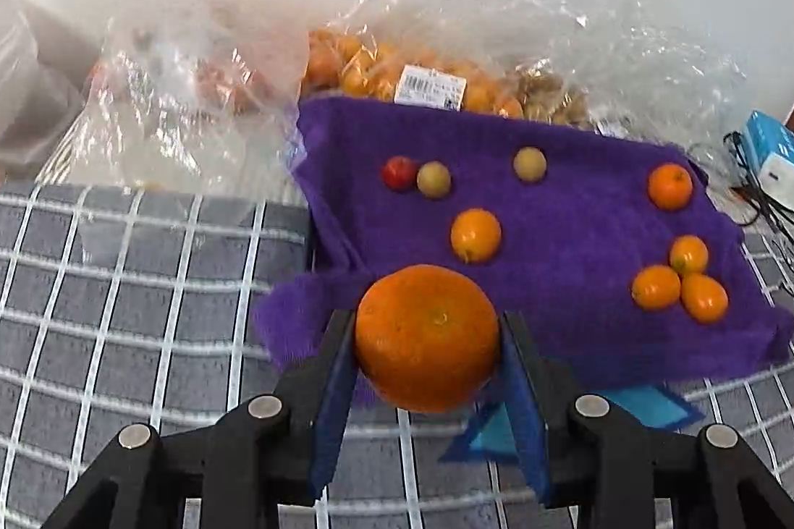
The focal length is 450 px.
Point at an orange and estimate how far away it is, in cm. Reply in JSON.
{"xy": [427, 337], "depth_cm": 10.1}
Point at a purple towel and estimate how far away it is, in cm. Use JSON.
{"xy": [579, 229], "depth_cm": 32.0}
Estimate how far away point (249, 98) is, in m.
0.296
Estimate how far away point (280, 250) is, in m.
0.255
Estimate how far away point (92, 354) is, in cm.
18.0
